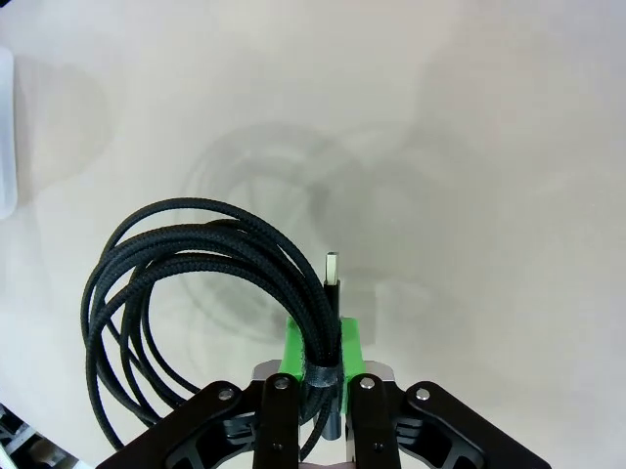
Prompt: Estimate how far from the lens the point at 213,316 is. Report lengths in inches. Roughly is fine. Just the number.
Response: 9

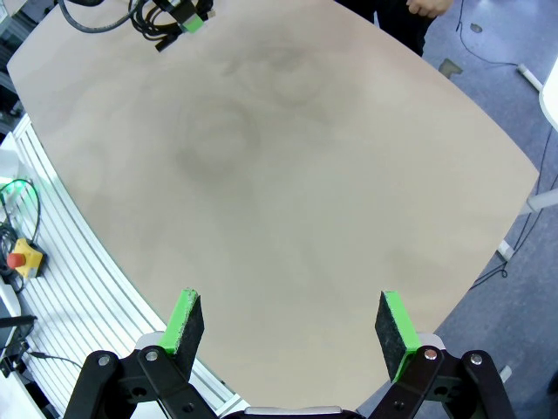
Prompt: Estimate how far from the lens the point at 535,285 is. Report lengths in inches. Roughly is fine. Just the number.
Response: 46

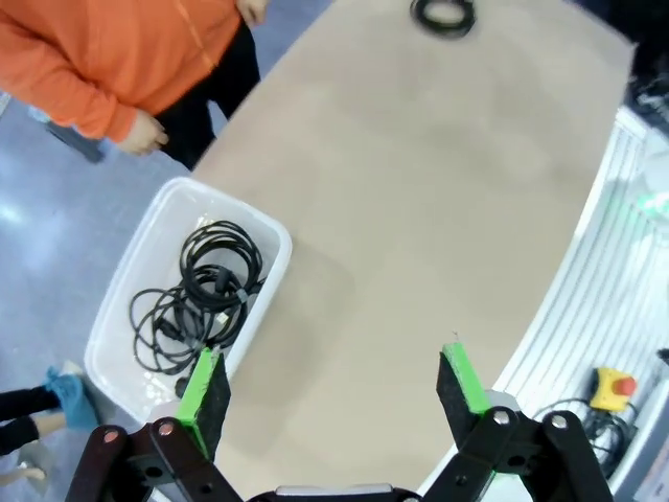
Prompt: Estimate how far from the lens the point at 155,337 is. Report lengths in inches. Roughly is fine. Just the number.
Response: 21

